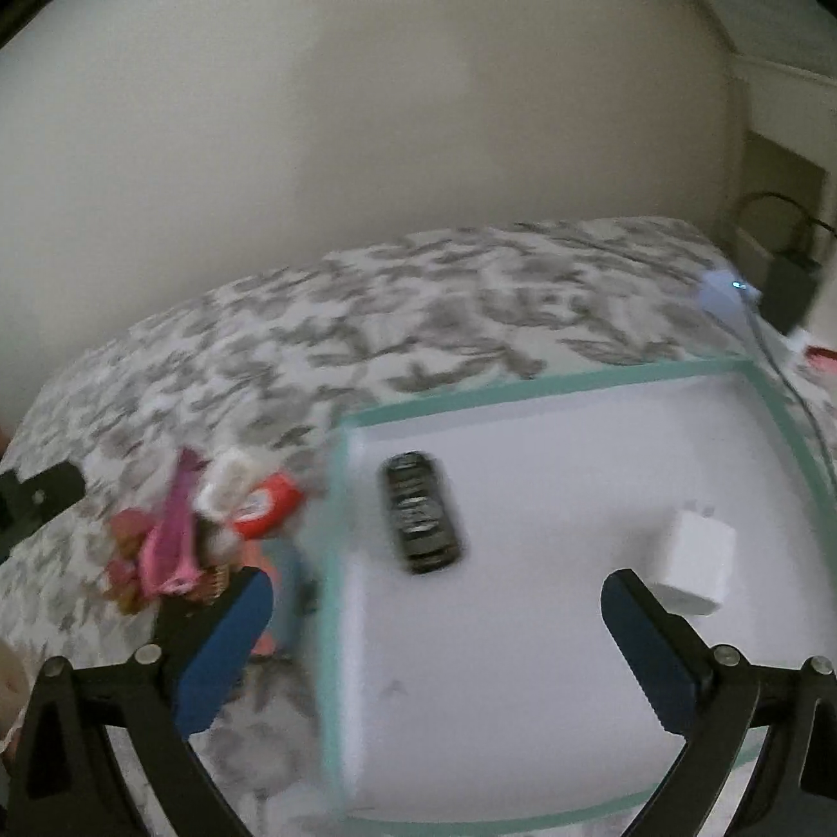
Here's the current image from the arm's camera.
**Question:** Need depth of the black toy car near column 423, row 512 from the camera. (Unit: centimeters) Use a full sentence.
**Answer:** Along the camera's viewing axis, the black toy car near column 423, row 512 is 19.6 centimeters out.

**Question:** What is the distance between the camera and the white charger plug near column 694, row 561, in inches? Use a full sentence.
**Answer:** The camera is separated from the white charger plug near column 694, row 561 by 6.0 inches.

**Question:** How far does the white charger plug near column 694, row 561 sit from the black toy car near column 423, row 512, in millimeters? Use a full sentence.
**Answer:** The Euclidean distance from the black toy car near column 423, row 512 to the white charger plug near column 694, row 561 measures 136 millimeters.

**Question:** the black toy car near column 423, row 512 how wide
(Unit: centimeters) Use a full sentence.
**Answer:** The black toy car near column 423, row 512 has a width of 3.1 centimeters.

